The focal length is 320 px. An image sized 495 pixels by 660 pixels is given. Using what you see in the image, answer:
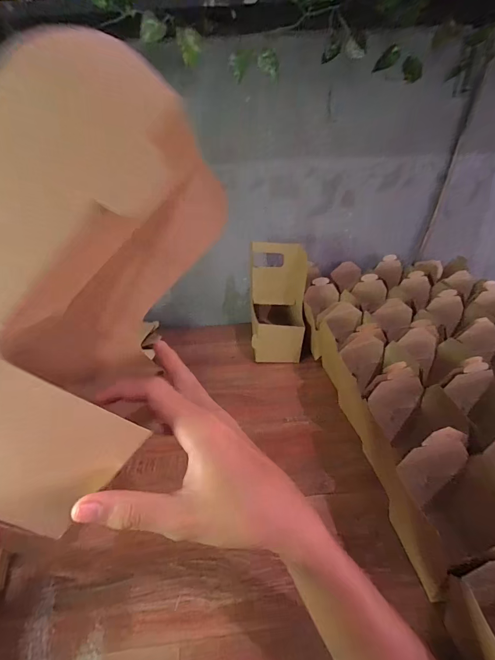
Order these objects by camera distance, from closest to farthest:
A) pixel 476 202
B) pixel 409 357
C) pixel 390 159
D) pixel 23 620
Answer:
pixel 23 620
pixel 409 357
pixel 390 159
pixel 476 202

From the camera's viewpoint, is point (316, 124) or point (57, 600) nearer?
point (57, 600)

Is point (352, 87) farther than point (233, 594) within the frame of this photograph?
Yes

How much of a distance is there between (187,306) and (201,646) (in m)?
0.587

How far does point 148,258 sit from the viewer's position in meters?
0.234

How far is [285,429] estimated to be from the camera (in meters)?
0.538

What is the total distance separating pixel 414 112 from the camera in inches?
24.44

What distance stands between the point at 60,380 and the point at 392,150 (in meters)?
0.738

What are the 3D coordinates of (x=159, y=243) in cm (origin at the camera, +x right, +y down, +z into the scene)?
(-6.3, -6.2, 23.2)

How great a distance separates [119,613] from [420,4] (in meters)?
0.820

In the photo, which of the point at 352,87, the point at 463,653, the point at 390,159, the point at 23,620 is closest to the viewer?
the point at 463,653

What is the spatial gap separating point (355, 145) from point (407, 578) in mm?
715

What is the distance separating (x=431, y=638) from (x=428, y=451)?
0.178 metres

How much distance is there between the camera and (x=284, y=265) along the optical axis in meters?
0.671

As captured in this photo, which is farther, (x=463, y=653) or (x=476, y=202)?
(x=476, y=202)

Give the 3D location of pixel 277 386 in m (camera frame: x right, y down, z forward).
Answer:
(0.058, 0.109, 0.622)

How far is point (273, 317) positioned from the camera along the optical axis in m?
0.812

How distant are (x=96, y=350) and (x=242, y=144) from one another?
540mm

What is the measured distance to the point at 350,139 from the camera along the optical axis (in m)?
0.649

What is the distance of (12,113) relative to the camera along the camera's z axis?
0.368 feet

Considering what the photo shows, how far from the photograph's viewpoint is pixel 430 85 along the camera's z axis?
1.931 ft

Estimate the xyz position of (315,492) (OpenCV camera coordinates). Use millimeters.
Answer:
(93, 223, 446)

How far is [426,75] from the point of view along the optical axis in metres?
0.581
